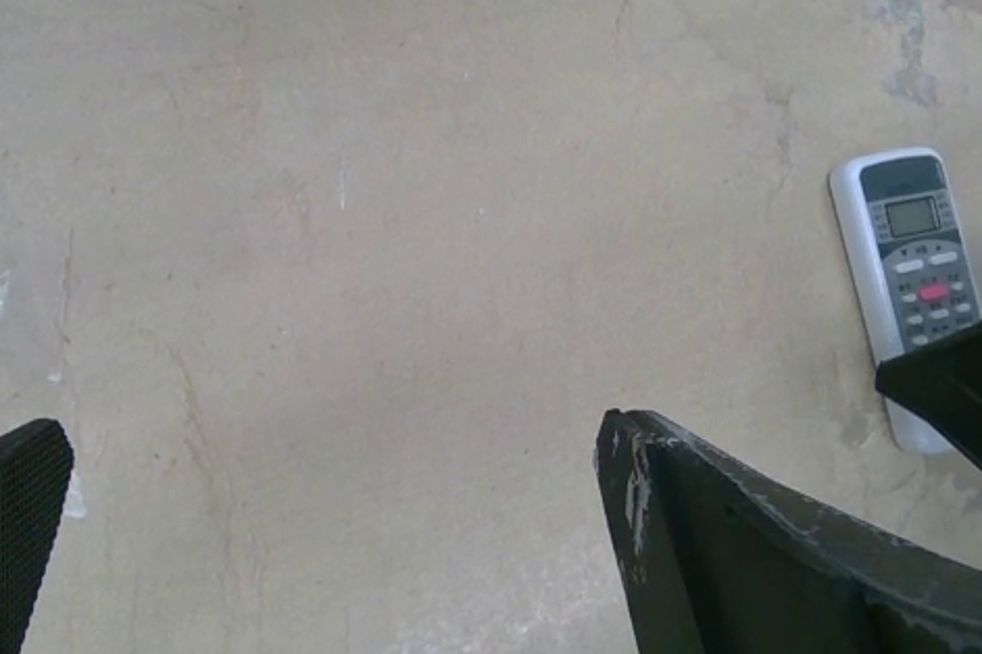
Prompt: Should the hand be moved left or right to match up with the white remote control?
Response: Right

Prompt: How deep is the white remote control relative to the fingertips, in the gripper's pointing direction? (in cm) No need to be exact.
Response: 21 cm

